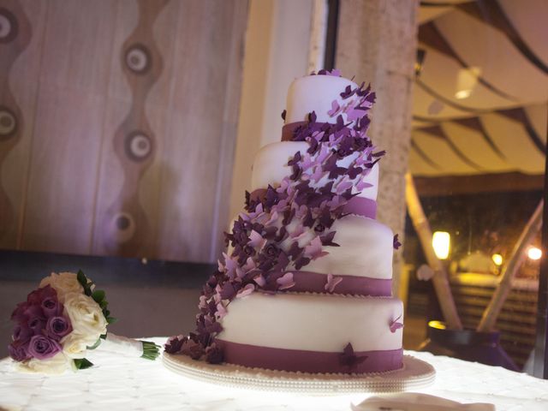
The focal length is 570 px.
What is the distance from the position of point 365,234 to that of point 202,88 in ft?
5.86

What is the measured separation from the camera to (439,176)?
3.06 m

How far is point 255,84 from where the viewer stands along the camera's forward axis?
3.19 metres

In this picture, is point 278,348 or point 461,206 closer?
point 278,348

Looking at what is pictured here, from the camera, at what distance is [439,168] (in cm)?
306

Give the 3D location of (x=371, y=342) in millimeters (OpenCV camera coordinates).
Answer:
(221, 311, 1288)

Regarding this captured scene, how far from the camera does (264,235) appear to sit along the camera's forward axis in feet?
4.30

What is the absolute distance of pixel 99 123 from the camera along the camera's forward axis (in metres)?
2.59

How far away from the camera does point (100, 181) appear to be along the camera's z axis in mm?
2586

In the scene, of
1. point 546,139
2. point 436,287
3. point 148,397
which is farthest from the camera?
point 436,287

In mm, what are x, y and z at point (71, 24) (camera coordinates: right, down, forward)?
(-902, -806, 2518)

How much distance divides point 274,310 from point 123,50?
1.85m

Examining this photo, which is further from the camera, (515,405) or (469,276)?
(469,276)

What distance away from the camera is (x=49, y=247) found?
8.09 ft

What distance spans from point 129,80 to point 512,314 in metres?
2.09

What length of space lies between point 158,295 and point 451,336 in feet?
4.80

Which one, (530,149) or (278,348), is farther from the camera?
(530,149)

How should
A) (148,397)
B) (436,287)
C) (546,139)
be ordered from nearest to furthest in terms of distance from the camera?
(148,397) → (546,139) → (436,287)

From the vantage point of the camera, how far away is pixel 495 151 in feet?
9.11

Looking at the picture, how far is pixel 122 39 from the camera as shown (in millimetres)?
2646

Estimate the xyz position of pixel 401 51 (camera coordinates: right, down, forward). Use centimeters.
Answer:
(73, -88, 324)

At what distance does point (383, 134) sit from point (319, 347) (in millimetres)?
2089

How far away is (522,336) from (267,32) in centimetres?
205
